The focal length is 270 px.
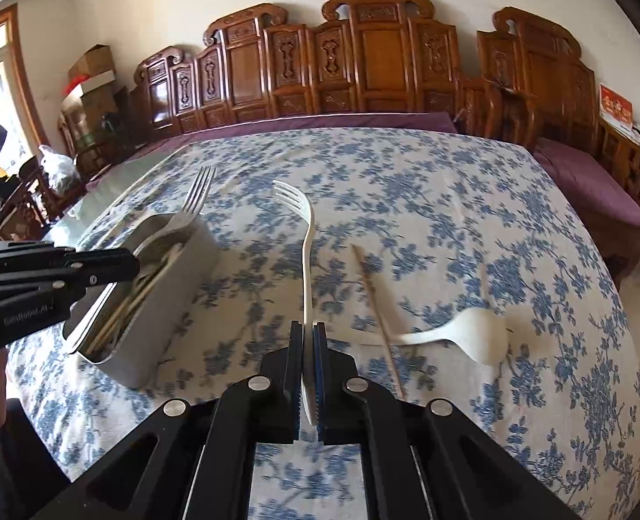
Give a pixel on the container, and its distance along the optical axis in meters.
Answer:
(168,319), 0.231 meters

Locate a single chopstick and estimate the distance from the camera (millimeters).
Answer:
(375, 306), 239 millimeters

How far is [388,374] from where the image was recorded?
190 mm

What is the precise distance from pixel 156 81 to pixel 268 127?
1.062 meters

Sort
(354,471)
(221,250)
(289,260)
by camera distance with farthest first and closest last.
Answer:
(221,250) > (289,260) > (354,471)

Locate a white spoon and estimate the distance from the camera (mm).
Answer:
(471, 330), 183 mm

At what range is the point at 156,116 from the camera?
1422 mm

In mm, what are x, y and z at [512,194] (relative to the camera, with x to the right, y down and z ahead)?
(307, -104, 342)

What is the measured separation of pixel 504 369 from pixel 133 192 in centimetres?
76.8

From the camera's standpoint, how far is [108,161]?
4.392 ft

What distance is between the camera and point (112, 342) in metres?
0.231

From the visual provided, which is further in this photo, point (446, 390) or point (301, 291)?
point (301, 291)

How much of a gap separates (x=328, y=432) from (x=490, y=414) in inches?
6.59

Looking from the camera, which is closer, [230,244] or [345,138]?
[230,244]

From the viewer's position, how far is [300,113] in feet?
3.918

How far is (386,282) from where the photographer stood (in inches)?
10.09

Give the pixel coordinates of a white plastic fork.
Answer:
(306, 240)

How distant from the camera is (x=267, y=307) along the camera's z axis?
9.94 inches

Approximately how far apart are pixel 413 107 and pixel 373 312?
1139 millimetres

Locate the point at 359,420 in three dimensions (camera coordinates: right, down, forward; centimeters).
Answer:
(1.2, 4.6, 6.7)

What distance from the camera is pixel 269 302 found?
257mm
